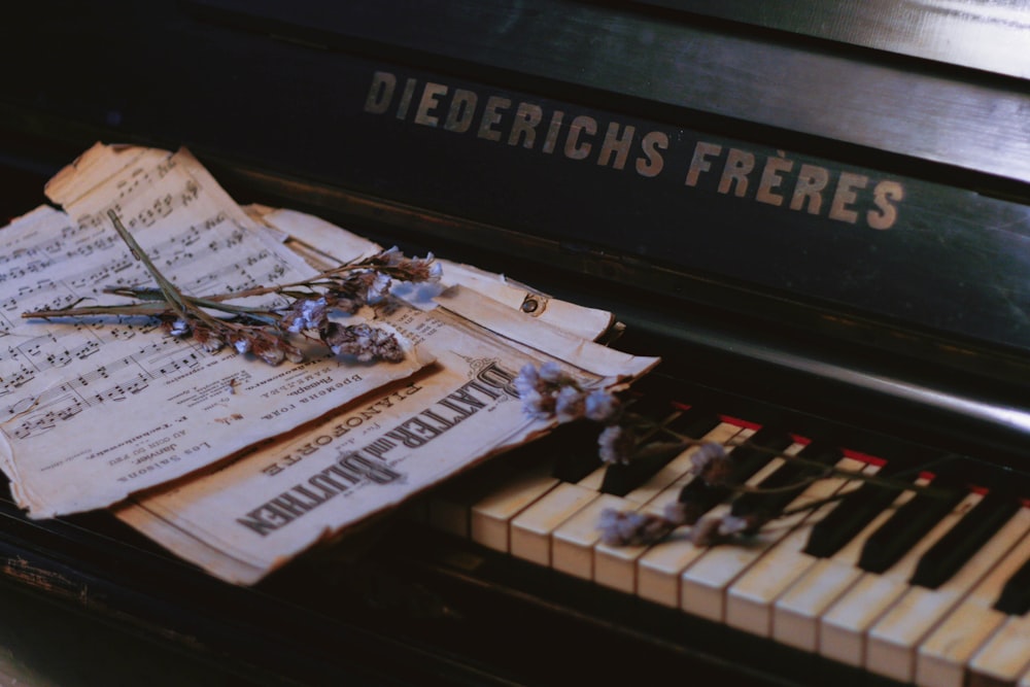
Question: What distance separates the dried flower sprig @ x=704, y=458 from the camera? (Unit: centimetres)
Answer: 86

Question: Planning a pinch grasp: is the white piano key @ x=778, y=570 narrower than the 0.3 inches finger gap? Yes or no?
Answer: No

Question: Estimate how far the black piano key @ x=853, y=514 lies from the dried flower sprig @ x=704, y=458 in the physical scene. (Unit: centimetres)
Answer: 8

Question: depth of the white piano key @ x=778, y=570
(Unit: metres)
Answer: 0.84

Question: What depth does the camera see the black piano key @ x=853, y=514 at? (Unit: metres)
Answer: 0.87

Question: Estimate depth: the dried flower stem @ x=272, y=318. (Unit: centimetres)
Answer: 103

